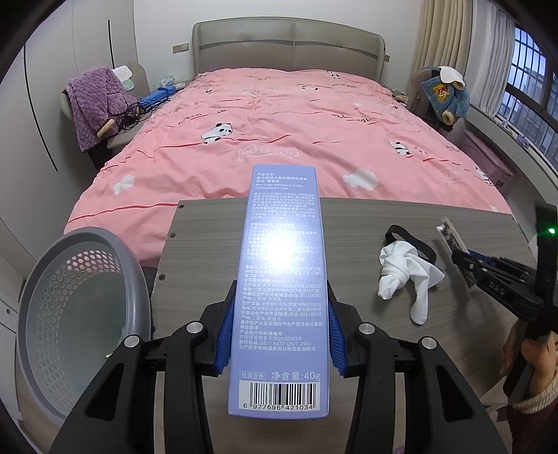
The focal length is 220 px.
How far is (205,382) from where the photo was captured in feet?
0.48

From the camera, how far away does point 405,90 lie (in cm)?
182.4

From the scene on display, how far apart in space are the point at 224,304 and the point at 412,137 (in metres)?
0.82

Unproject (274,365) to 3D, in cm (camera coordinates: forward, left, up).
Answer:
(7.9, 0.2, -5.3)

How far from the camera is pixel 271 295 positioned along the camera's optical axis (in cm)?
9.6

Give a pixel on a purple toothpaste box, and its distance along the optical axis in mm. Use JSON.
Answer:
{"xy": [281, 279], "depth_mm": 101}

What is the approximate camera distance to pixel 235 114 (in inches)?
25.40

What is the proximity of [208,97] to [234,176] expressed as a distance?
73.1 cm

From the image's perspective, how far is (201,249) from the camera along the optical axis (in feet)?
0.74

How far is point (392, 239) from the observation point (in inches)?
9.37

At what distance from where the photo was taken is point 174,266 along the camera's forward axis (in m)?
0.21

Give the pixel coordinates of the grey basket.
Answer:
(80, 314)

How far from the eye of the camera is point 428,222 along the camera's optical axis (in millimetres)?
270

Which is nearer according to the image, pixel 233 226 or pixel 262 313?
pixel 262 313

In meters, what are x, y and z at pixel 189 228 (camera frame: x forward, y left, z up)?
(0.243, 0.109, 0.012)

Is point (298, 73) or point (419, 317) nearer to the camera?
point (419, 317)

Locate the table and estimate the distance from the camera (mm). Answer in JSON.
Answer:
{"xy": [209, 227], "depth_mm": 245}

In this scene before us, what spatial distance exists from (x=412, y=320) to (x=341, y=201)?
0.580 ft

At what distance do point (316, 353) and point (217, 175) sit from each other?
425mm

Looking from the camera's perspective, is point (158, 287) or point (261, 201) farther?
point (158, 287)
